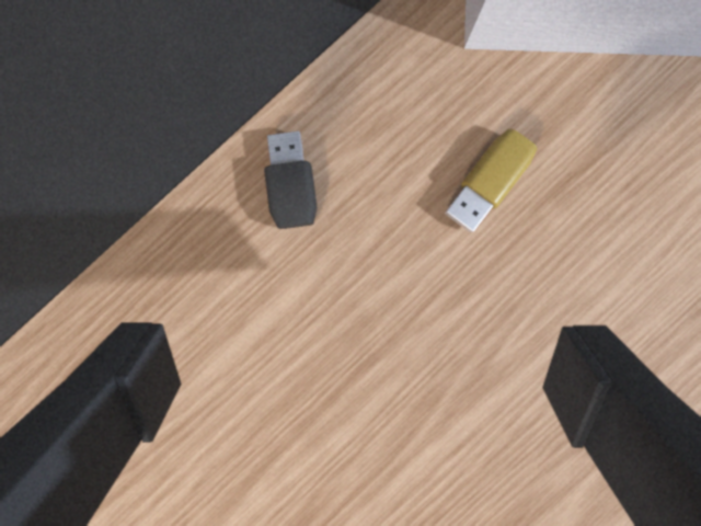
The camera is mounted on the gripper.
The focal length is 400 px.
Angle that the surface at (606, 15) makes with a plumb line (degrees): 0°
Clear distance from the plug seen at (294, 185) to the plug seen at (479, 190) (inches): 1.9 inches
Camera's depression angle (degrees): 87°
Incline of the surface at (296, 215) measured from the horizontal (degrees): 11°
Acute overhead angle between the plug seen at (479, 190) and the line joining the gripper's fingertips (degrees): 53°
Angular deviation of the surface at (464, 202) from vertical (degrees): 89°
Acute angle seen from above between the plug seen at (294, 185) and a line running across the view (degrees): 82°
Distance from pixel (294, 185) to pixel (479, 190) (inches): 2.6 inches
